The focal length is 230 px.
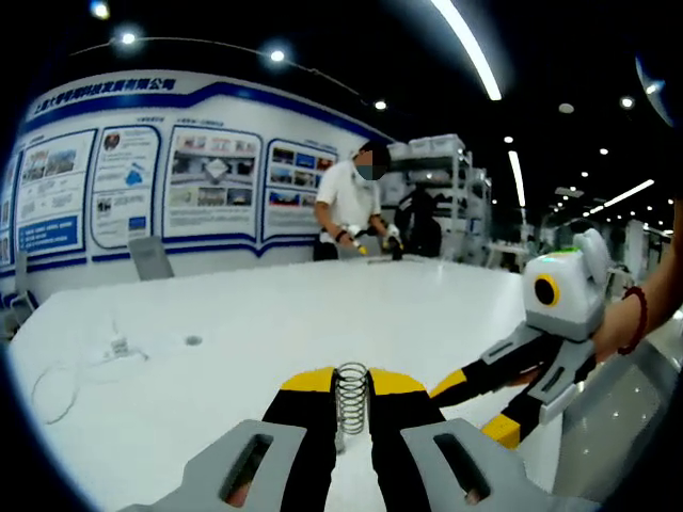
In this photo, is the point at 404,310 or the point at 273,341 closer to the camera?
the point at 273,341

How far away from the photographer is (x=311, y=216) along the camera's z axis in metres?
2.576

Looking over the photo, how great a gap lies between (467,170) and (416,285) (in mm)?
2457

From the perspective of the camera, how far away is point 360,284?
88.4cm

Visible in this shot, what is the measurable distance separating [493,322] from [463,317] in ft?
0.303

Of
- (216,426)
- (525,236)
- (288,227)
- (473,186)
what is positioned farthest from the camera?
(525,236)

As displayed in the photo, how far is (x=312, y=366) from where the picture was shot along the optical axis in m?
0.351

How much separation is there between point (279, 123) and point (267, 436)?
8.577 ft

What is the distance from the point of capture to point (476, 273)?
1.186 meters

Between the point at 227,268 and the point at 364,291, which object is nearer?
the point at 364,291

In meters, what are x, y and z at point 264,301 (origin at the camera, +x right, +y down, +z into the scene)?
(-0.250, 0.118, 0.635)

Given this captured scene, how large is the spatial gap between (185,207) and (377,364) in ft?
6.626

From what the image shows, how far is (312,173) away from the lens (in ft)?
8.122

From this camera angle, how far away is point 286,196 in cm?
230.1

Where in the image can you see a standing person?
(347, 208)

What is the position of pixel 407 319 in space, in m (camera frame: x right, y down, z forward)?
(0.154, 0.151, 0.563)

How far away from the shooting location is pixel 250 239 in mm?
2103

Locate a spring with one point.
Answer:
[351, 400]

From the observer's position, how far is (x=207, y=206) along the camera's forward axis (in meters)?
1.724

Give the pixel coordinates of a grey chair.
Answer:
(149, 256)
